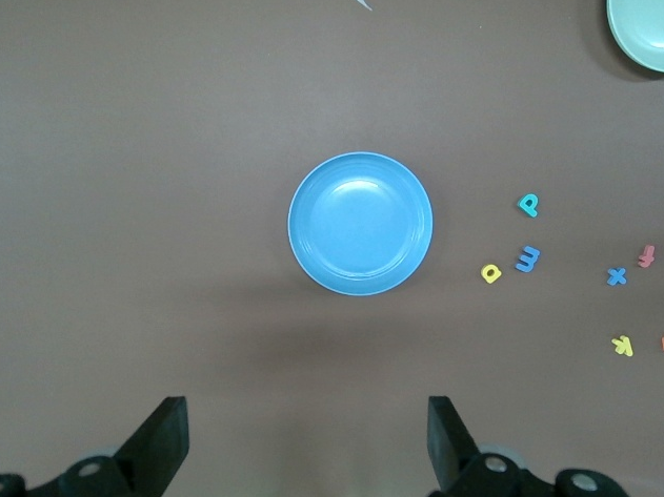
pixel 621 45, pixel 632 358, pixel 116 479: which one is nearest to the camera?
pixel 116 479

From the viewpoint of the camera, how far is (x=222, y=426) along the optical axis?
24.63 inches

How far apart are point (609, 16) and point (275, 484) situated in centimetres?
82.6

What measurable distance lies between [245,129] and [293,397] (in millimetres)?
400

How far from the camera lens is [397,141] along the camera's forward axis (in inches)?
22.21

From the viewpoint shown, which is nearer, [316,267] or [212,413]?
[316,267]

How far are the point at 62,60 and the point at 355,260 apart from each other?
1.551ft

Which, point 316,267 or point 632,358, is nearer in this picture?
point 316,267

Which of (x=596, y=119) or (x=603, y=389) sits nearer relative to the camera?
(x=596, y=119)

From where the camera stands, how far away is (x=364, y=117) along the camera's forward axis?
558 mm

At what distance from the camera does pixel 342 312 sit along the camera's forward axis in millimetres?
601

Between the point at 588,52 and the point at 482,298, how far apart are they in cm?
36.9

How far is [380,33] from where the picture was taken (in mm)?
541

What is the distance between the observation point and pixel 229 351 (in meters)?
0.607

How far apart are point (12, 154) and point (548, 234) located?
76.2cm

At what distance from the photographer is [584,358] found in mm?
621

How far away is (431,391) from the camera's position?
623mm

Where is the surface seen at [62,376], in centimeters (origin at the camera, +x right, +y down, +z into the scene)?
(-40.5, 19.3, 60.9)

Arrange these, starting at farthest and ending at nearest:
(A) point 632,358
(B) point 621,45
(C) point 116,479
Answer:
(A) point 632,358 → (B) point 621,45 → (C) point 116,479

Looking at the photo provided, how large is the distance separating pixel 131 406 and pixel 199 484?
0.168m

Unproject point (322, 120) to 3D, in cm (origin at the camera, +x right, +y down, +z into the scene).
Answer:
(-1.3, -17.5, 55.8)

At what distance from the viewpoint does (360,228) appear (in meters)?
0.574

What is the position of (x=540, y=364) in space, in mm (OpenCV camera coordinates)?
(321, 178, 620)
